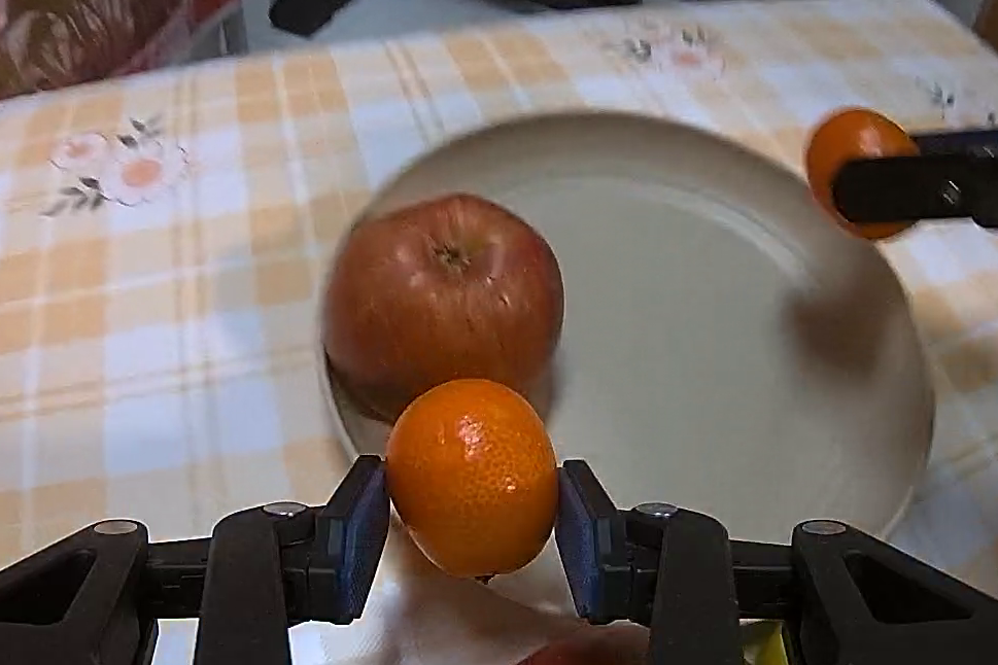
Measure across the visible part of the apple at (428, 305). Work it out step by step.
Physical size: about 6.5 cm
Endpoints: (323, 325), (561, 281)
Size in pixels = sqrt((561 - 323)^2 + (325 - 281)^2) = 242 px
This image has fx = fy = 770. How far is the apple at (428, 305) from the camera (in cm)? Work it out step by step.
Depth = focal length * physical size / size in pixels = 770 * 6.5 / 242 = 20.7 cm
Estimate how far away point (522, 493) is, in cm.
13.9
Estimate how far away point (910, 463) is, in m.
0.198
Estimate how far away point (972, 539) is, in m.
0.206
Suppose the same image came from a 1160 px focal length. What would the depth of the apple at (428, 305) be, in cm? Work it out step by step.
Depth = focal length * physical size / size in pixels = 1160 * 6.5 / 242 = 31.2 cm
